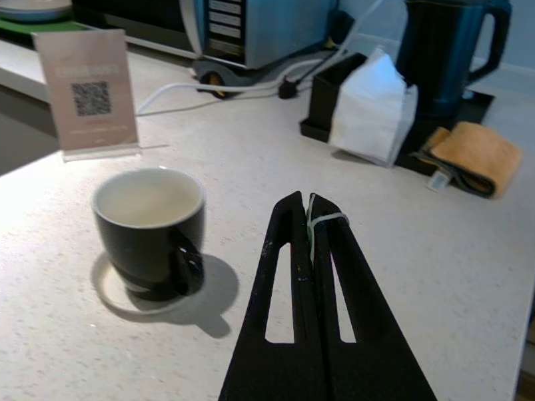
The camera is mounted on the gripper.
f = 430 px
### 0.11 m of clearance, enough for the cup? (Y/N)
Y

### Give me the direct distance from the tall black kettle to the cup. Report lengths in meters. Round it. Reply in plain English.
Somewhere around 0.59 m.

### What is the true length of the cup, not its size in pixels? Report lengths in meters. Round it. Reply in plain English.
0.12 m.

